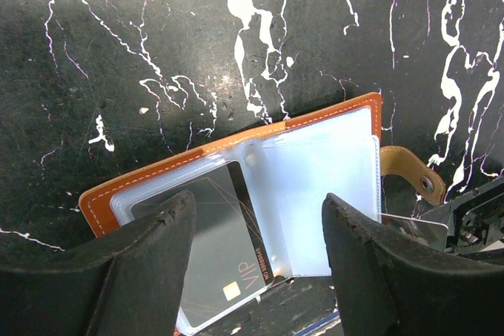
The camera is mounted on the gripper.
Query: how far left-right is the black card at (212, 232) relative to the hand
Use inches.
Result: 0.9 left
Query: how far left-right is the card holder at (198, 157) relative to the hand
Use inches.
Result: 1.1 left
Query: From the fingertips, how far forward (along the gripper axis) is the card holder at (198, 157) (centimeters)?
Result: 1.5
